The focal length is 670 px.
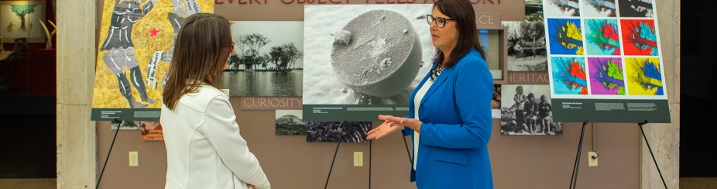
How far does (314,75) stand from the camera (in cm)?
463

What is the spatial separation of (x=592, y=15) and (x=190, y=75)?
2.98m

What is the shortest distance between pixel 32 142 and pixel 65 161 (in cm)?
213

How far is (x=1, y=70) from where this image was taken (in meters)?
6.57

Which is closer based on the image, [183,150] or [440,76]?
[183,150]

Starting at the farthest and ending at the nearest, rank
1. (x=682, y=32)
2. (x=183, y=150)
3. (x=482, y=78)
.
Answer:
(x=682, y=32) > (x=482, y=78) > (x=183, y=150)

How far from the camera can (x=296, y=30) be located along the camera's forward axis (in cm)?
503

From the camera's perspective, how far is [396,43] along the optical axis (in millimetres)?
4539

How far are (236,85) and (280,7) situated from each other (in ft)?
2.21

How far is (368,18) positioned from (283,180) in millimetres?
1443

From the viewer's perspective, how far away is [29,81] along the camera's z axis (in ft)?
21.7

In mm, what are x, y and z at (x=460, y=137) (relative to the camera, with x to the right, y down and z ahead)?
(394, 166, 2611)

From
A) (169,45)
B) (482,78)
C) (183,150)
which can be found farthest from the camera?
(169,45)

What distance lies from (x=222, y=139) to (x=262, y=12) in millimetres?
3016

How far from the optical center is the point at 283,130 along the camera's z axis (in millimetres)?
5098

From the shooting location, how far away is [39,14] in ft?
21.5

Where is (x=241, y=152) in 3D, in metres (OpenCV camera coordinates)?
(-0.38, 0.19, 2.21)

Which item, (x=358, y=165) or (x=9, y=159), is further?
(x=9, y=159)

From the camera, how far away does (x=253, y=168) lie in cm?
227

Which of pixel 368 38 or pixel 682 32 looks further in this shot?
pixel 682 32

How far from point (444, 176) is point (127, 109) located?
2.56 meters

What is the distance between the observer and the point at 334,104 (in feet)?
15.1

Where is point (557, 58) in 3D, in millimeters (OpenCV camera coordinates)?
(1247, -226, 4234)
